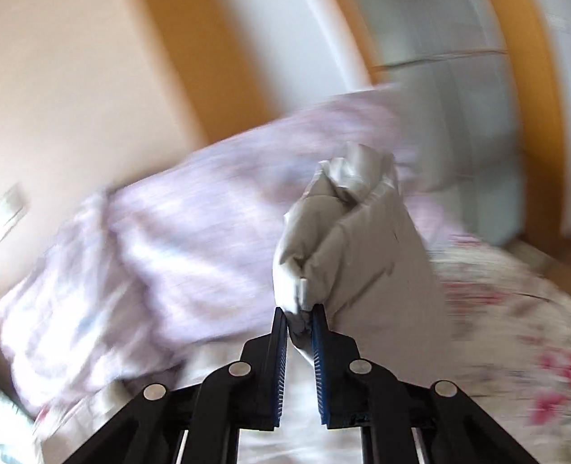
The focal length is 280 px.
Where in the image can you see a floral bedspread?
[547,349]

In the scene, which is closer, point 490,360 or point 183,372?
point 490,360

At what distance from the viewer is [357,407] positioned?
2.40 inches

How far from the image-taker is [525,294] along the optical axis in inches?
11.57

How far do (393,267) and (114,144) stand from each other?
57.8cm

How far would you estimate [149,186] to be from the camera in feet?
1.553

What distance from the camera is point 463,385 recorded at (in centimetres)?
24.0

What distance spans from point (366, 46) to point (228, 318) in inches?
23.79

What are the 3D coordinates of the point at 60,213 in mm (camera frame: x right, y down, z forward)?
(-544, -52, 507)

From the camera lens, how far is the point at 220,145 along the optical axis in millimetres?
468

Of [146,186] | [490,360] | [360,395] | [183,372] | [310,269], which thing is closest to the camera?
[360,395]

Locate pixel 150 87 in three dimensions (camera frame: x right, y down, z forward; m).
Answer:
(-0.271, -0.289, 0.454)

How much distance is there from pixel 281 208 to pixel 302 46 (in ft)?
1.127

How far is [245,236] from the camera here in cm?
42.3

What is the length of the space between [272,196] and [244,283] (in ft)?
0.469

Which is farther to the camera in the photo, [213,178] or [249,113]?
[249,113]

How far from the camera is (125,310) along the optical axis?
0.437 metres

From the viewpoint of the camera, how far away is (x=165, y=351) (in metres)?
0.445
